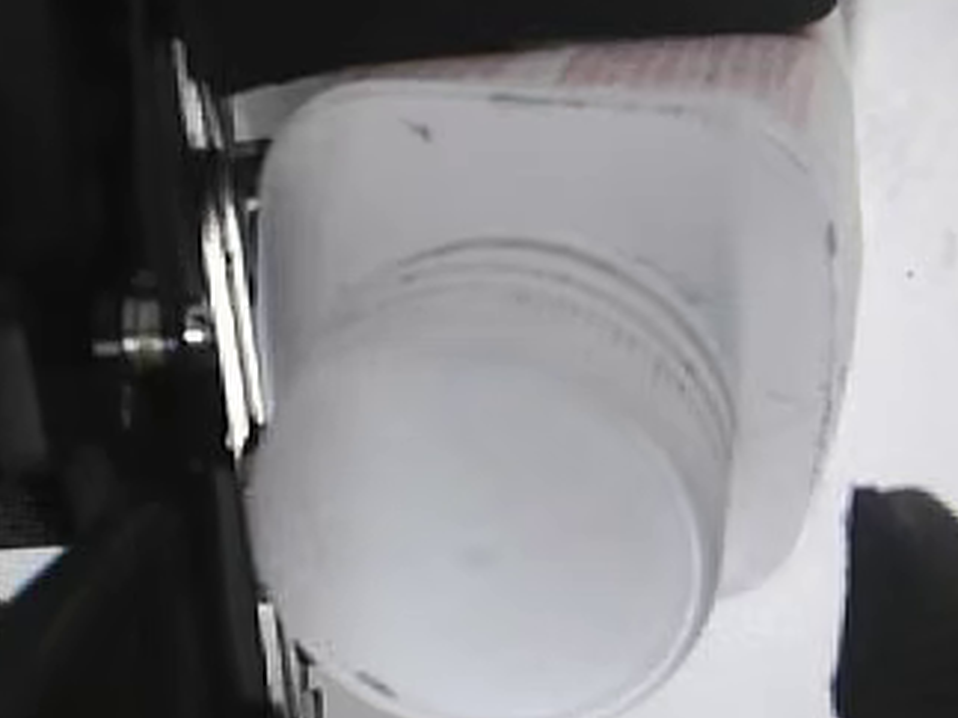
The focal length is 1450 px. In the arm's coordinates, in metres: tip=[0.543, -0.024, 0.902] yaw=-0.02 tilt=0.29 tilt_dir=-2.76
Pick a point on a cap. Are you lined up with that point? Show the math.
Cap: pixel (481, 547)
Where the gripper would land: (517, 604)
Error right in the image: about -0.002 m
Error up in the image: about 0.009 m
Image right, in the arm's axes = (cos(yaw), sin(yaw)) = (cos(-0.02), sin(-0.02)) = (1.000, -0.020)
Image up, in the arm's axes = (-sin(yaw), cos(yaw)) = (0.020, 1.000)
Move = error right * image right + error up * image up = -0.002 * (1.000, -0.020) + 0.009 * (0.020, 1.000) = (-0.002, 0.009) m
Goal = tip + move = (0.543, -0.024) + (-0.002, 0.009) = (0.541, -0.015) m
Length of the move = sqrt((-0.002)^2 + 0.009^2) = 0.009 m
Lined up (within 0.02 m)? 0.009 < 0.02, so yes
